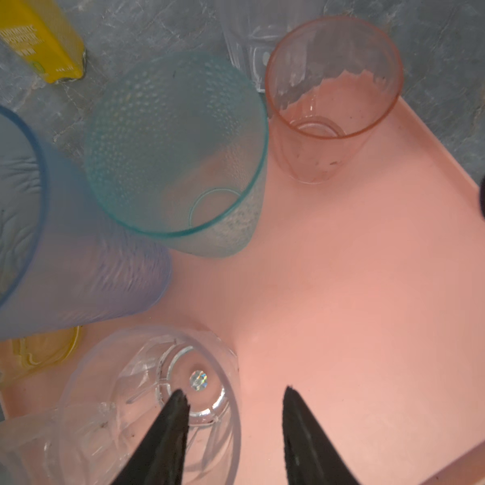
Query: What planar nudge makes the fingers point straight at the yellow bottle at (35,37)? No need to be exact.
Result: left 164 mm / up 132 mm
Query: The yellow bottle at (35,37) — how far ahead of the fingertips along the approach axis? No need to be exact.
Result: 216 mm
